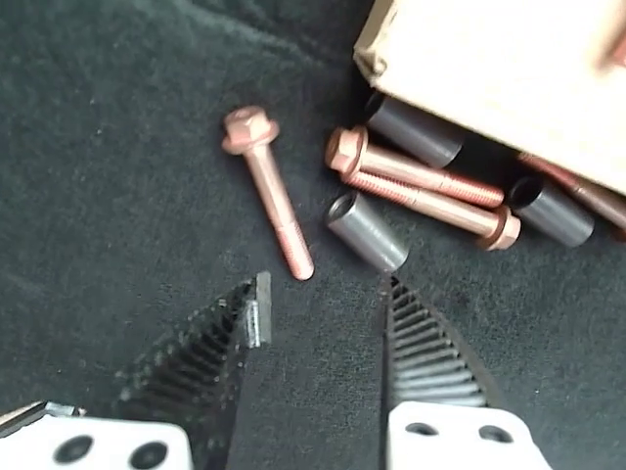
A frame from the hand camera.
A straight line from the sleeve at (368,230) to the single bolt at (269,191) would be 4.0 cm long.
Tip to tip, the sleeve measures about 3.7 cm.
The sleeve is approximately 1.6 cm in width.
